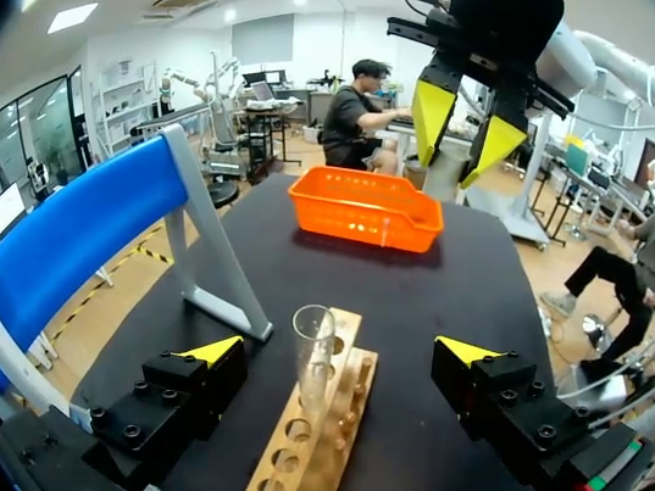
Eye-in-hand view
(1) How far from the camera would you say point (218, 42) is?
A: 163.1 inches
B: 279.4 inches
C: 55.6 inches
D: 95.3 inches
Solution: A
(2) What's the spatial distance between point (228, 457) and point (218, 42)?
A: 1057.5 inches
B: 528.4 inches
C: 264.1 inches
Solution: C
(3) I'd like the distance from the camera to point (362, 307).
A: 7.3 inches
B: 3.6 inches
C: 14.9 inches
Solution: C
